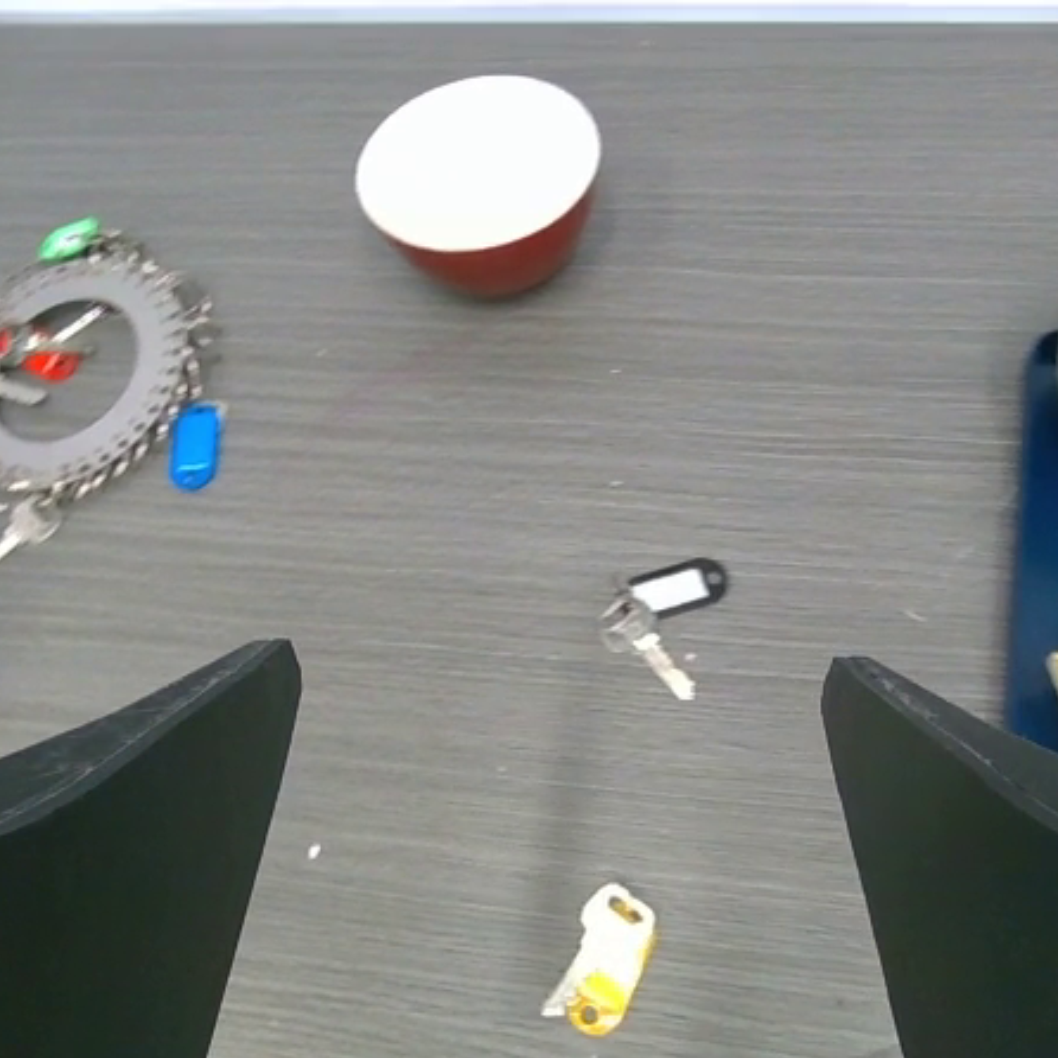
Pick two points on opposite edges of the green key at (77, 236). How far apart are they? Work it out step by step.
Real size ~ 4.2 cm
Opposite edges: (37, 257), (101, 225)
Size in the image = sqrt((101 - 37)**2 + (257 - 225)**2) = 72 px
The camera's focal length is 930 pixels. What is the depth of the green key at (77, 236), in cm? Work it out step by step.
Distance = focal length * real size / size in the image = 930 * 4.2 / 72 = 54.2 cm
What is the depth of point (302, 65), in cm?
58.7
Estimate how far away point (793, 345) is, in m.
0.455
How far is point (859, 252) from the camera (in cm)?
47.6
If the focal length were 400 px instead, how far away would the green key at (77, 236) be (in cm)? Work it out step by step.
Distance = focal length * real size / size in the image = 400 * 4.2 / 72 = 23.3 cm
